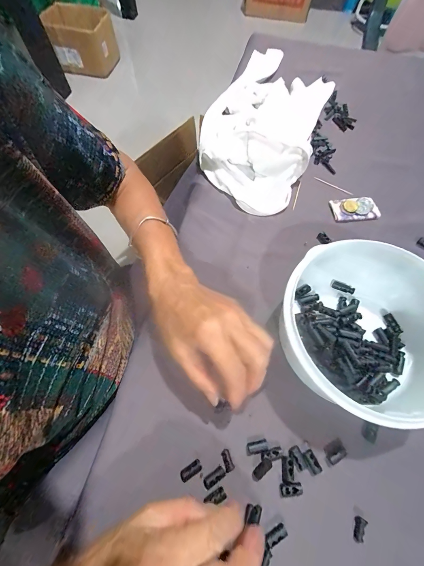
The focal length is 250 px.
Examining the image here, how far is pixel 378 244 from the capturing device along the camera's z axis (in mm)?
252

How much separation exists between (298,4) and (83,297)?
84.72 inches

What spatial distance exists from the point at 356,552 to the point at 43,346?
1.068 ft

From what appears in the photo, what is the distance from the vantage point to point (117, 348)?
34.8 centimetres

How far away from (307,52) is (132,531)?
0.837m

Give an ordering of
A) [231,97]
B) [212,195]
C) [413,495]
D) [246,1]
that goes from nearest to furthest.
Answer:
1. [413,495]
2. [212,195]
3. [231,97]
4. [246,1]

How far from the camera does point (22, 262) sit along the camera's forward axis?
207 mm

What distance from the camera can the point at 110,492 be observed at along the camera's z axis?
22.7cm

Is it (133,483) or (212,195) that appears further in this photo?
(212,195)

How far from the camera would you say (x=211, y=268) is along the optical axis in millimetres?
328

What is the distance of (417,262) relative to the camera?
9.55 inches

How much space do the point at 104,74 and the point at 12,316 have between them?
1685 mm

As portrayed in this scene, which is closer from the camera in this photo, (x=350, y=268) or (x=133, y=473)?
(x=133, y=473)

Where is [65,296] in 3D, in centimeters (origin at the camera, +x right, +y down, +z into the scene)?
(-14.5, 1.4, 25.2)

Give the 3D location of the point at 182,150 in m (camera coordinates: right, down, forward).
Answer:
(-0.092, -0.423, 0.801)

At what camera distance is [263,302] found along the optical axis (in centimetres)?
31.4

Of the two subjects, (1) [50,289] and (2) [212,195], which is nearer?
(1) [50,289]

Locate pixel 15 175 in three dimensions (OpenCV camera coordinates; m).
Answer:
(-0.154, -0.084, 0.198)

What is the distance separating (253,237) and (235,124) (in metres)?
0.183

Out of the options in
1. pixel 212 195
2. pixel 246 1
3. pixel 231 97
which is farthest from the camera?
pixel 246 1

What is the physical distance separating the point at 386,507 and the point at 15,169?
1.387ft

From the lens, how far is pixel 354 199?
14.20 inches

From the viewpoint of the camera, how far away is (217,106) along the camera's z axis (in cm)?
42.4
